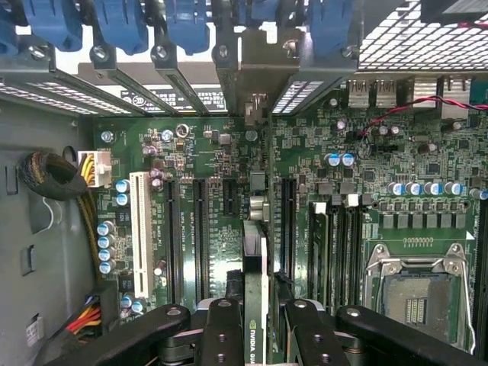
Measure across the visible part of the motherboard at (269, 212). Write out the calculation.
Real size ≈ 27.5 cm
Edge pixels: (96, 197), (477, 230)
Size in the image = √((477 − 96)² + (230 − 197)²) = 382 px
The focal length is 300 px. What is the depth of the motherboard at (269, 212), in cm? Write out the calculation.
Distance = focal length × real size ÷ size in the image = 300 × 27.5 ÷ 382 = 21.6 cm
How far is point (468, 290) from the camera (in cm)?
22.0
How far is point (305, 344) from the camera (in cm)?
8.0
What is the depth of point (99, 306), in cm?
19.8
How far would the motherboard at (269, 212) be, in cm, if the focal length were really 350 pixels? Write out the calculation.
Distance = focal length × real size ÷ size in the image = 350 × 27.5 ÷ 382 = 25.2 cm
